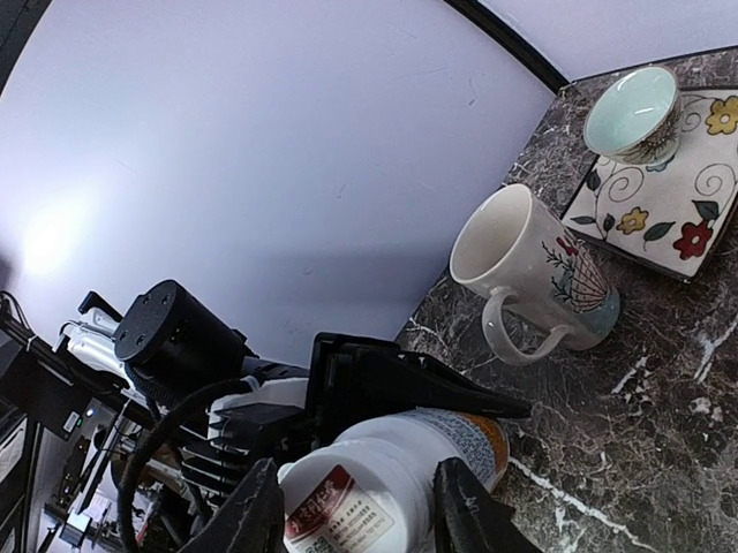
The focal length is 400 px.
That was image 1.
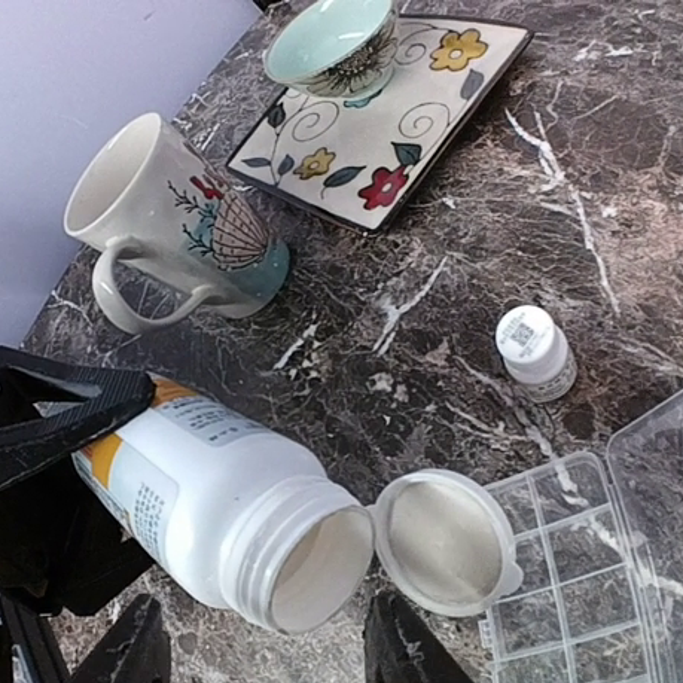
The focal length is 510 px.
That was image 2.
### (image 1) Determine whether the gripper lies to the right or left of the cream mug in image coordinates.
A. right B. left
B.

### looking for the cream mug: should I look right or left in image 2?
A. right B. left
B.

